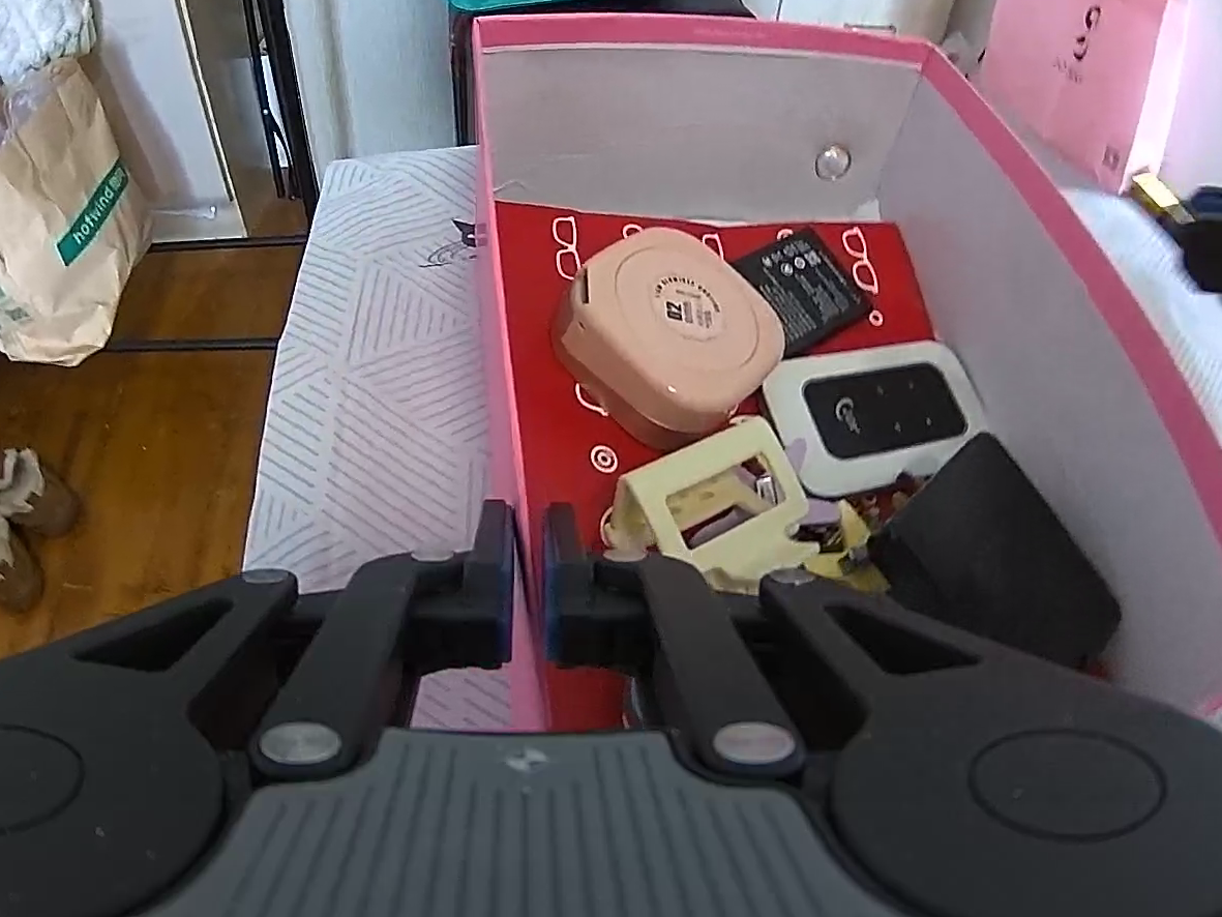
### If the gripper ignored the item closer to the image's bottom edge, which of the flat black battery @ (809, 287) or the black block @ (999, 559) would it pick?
the flat black battery

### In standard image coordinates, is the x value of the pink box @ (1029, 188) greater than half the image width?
yes

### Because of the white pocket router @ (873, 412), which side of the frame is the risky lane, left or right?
right

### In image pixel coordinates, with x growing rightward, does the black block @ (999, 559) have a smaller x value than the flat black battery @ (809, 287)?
no

